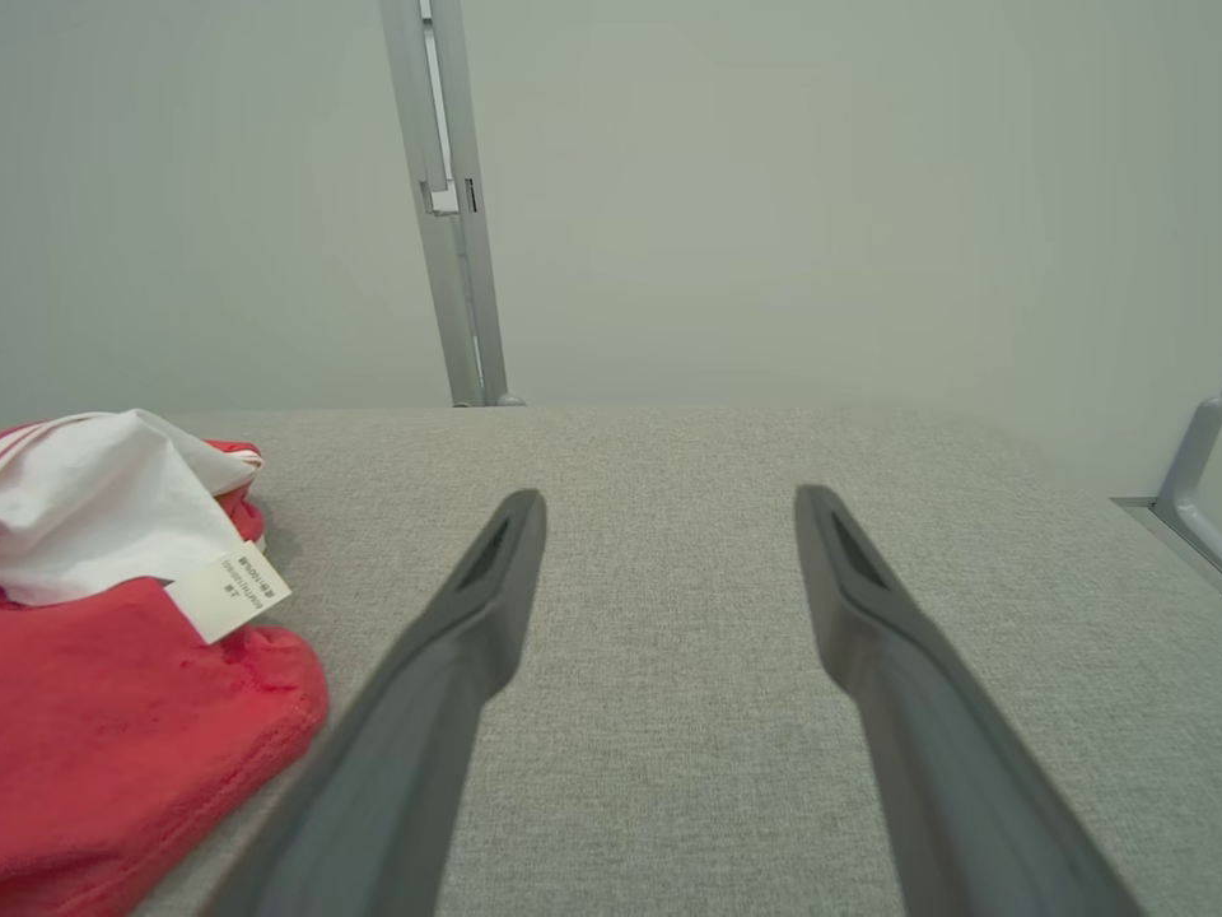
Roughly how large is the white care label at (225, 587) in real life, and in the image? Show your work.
Physical size ≈ 2.5 cm
Edge pixels: (211, 564), (246, 620)
Size in pixels = √((246 − 211)² + (620 − 564)²) = 66 px
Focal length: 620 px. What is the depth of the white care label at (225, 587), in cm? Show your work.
Depth = focal length × physical size ÷ size in pixels = 620 × 2.5 ÷ 66 = 23.5 cm
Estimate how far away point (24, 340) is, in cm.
77.0
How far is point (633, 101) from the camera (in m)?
0.66
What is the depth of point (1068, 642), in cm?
27.5
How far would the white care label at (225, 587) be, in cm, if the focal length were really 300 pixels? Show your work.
Depth = focal length × physical size ÷ size in pixels = 300 × 2.5 ÷ 66 = 11.4 cm
